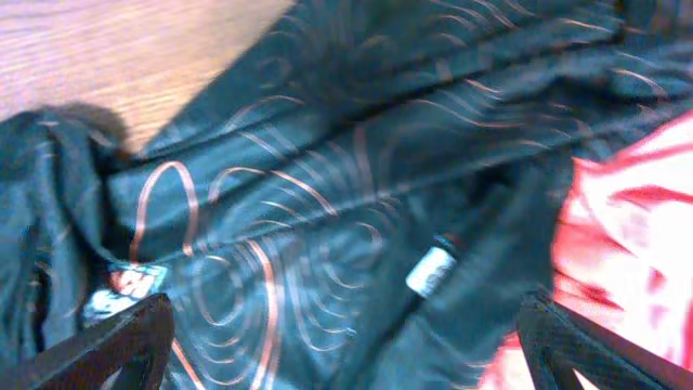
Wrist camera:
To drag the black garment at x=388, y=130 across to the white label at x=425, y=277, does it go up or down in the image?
down
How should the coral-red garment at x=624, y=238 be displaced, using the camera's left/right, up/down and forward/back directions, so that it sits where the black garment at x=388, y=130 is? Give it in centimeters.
17.2 left, 8.2 up, 1.4 forward
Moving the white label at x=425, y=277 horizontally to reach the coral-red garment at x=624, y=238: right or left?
right
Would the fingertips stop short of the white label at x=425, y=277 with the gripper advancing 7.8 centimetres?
Yep
